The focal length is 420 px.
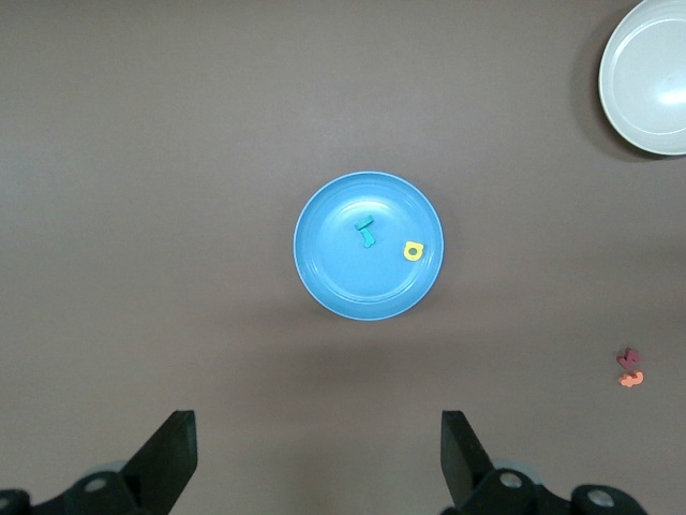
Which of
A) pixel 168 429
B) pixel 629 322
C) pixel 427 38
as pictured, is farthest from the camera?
pixel 629 322

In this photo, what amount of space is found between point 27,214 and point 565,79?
0.757 meters

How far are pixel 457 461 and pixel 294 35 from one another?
554 mm

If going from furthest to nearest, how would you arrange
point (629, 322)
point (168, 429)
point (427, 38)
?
point (629, 322), point (427, 38), point (168, 429)

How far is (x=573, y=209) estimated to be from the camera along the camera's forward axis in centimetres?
55.7

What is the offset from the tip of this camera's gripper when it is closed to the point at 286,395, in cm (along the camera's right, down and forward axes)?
(-7.7, 13.3, 44.3)

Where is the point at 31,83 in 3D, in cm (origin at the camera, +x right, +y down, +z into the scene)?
(-42.6, -24.2, 55.8)

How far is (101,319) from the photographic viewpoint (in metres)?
0.602

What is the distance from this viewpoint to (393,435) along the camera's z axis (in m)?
0.611

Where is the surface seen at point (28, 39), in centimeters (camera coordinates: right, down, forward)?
(-42.3, -29.7, 55.0)

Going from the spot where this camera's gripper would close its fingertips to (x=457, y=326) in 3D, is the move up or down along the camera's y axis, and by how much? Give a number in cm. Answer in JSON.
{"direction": "down", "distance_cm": 2.9}

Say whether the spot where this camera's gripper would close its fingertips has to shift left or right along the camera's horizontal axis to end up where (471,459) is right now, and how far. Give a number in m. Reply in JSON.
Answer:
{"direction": "right", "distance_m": 0.045}

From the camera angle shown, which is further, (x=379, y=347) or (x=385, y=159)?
(x=379, y=347)

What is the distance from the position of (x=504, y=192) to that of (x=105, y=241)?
0.558m

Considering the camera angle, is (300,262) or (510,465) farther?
(510,465)

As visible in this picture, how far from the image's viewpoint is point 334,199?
0.557 meters

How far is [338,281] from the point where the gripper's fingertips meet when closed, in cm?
41.2

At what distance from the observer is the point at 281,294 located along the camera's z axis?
587 millimetres

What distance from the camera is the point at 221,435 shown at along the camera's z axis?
2.035ft

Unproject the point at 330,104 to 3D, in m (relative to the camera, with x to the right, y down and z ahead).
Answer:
(-0.021, -0.209, 0.549)

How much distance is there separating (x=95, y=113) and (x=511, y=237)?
0.592 m

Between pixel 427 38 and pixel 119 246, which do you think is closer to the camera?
pixel 427 38

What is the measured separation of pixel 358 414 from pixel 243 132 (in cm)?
43.0

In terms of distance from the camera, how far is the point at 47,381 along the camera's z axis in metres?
0.618

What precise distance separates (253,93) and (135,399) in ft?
1.559

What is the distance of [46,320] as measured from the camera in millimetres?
605

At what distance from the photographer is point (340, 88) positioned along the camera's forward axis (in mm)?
546
